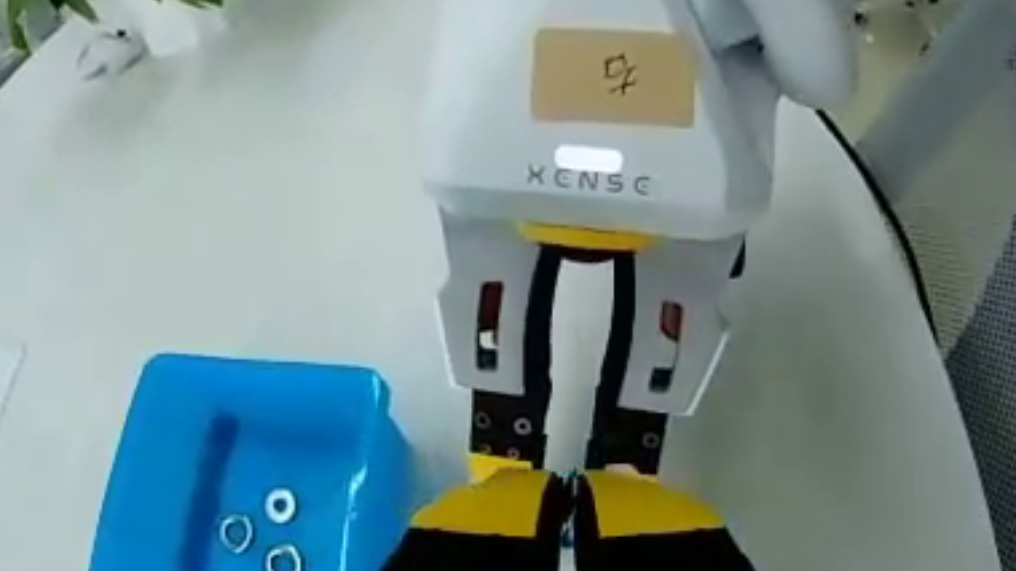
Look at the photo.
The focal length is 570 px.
Q: As seen in the photo, which lies farther from the camera: the blue container or the tan sticker? Use a full sentence.
A: Between the blue container and the tan sticker, the object deeper in the scene is the blue container.
Q: how long the tan sticker is? Use a full sentence.
A: Measured end to end, the tan sticker is approximately 25 mm.
Q: need distance the blue container near column 221, row 430 to the tan sticker near column 601, row 79
Use a full sentence.
A: A string stretched from the blue container near column 221, row 430 to the tan sticker near column 601, row 79 would measure 252 mm.
